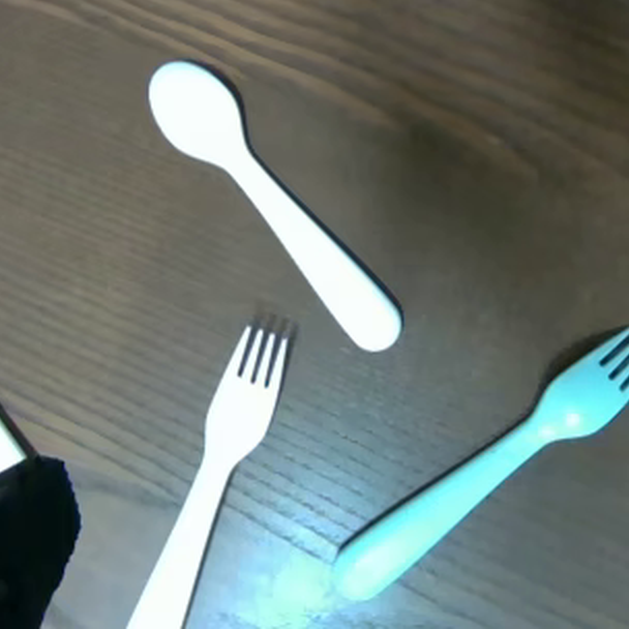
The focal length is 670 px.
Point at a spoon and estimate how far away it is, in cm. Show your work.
Location: (195, 104)
Edge pixels: (158, 69), (398, 331)
Span in the image = √((398 - 158)² + (331 - 69)²) = 355 px
True span ≈ 15.8 cm
Depth = focal length × true span / span in the image = 670 × 15.8 / 355 = 29.8 cm
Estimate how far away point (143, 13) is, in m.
0.31
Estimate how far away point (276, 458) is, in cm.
28.0
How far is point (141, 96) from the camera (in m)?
0.30
